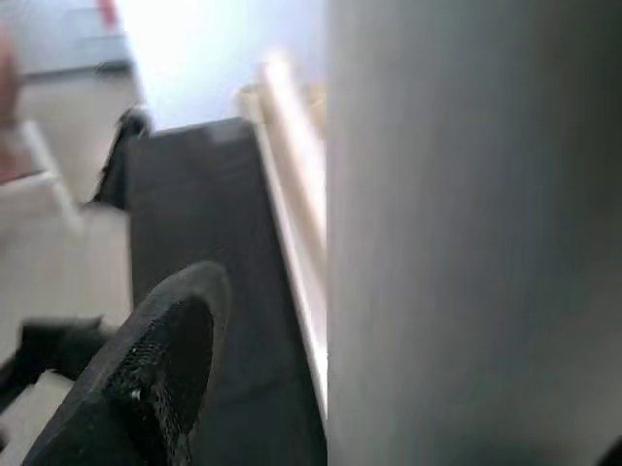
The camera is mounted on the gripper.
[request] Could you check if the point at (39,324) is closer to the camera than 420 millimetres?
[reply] Yes
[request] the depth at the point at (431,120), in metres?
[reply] 0.069 metres
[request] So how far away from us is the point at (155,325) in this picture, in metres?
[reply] 0.070 metres
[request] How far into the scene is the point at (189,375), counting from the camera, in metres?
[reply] 0.072 metres
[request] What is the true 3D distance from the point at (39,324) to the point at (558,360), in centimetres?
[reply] 25.4 centimetres
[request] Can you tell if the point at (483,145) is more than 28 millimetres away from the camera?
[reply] Yes
